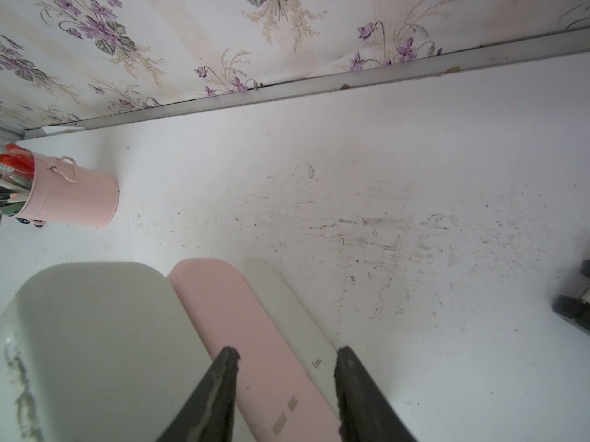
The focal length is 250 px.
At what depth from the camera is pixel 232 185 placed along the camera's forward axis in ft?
1.119

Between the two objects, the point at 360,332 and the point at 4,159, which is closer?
the point at 360,332

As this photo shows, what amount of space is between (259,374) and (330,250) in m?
0.157

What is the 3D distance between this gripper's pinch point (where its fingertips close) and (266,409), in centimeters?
6.9

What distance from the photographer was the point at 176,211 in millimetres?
368

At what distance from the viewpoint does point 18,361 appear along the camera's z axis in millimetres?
87

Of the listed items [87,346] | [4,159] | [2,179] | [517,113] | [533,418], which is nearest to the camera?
[87,346]

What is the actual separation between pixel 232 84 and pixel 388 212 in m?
0.284

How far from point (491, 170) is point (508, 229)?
0.053m

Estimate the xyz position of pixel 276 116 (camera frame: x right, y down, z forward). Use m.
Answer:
(-0.025, -0.130, 0.331)

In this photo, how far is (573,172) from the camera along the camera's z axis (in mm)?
227

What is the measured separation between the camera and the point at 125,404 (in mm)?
95

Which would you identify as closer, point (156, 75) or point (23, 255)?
point (156, 75)

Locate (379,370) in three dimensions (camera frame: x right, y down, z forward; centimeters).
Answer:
(8.4, 14.0, 25.5)

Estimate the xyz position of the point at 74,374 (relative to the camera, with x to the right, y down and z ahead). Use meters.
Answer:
(-0.084, 0.055, 0.090)

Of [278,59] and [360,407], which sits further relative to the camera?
[278,59]

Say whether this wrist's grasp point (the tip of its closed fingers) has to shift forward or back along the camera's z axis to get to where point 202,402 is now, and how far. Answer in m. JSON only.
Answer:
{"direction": "back", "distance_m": 0.029}

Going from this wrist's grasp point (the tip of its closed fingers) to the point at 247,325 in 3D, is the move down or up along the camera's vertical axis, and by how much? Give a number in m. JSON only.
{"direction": "down", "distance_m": 0.020}

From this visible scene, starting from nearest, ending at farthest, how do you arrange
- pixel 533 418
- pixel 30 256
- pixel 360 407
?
pixel 360 407
pixel 533 418
pixel 30 256

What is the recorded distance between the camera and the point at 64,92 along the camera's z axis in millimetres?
420

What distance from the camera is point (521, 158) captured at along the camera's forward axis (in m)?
0.240

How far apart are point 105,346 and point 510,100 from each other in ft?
1.180

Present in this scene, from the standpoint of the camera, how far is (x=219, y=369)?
0.079m

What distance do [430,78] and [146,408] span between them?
1.135 feet

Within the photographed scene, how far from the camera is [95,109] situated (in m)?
0.467

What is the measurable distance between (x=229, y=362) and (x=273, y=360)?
0.096 meters

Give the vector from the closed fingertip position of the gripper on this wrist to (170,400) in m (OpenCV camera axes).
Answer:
(-0.050, 0.024, 0.011)
